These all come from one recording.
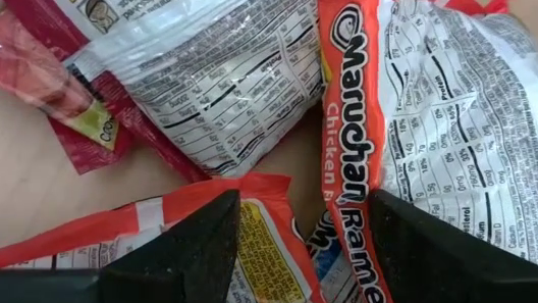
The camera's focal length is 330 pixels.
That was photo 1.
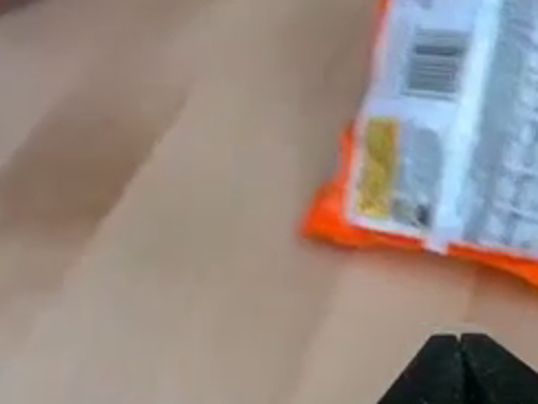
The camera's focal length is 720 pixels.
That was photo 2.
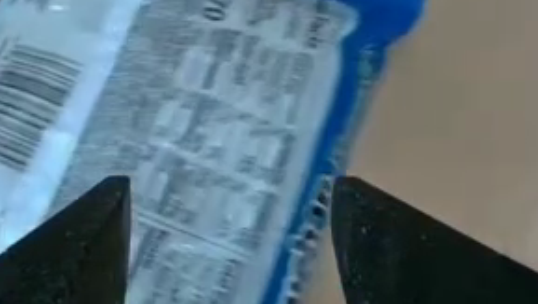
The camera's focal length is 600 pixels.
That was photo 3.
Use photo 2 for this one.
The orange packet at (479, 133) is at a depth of 26.5 cm.
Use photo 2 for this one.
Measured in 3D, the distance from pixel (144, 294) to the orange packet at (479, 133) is 13.9 cm.
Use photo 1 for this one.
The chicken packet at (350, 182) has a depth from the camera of 10.9 cm.
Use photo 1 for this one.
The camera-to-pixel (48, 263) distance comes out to 9.6 cm.
